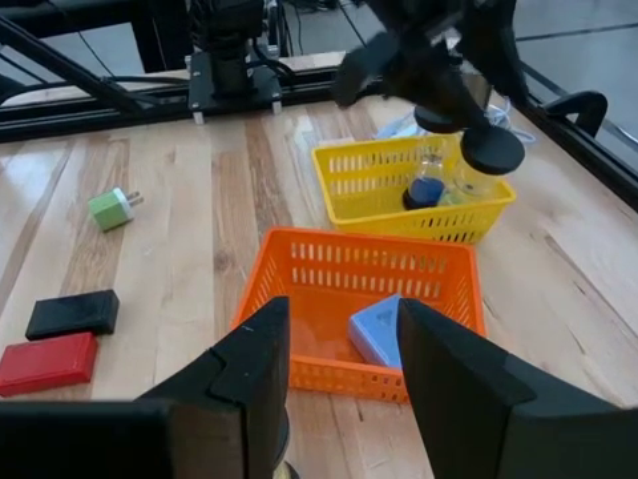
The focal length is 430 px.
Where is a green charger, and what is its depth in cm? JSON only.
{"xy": [109, 206], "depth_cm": 41.8}
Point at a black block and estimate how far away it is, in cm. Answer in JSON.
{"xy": [83, 313], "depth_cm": 33.7}
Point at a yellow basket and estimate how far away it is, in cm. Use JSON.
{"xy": [366, 168], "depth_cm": 43.2}
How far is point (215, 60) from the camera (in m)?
0.555
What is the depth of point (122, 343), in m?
0.333
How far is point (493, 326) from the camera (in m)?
0.327
